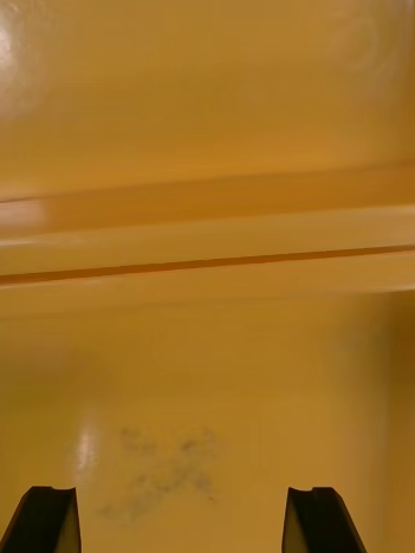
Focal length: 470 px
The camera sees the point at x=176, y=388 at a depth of 0.263 m.
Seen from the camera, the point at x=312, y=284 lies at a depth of 0.174 m.
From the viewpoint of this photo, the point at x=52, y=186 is 0.226 m away.
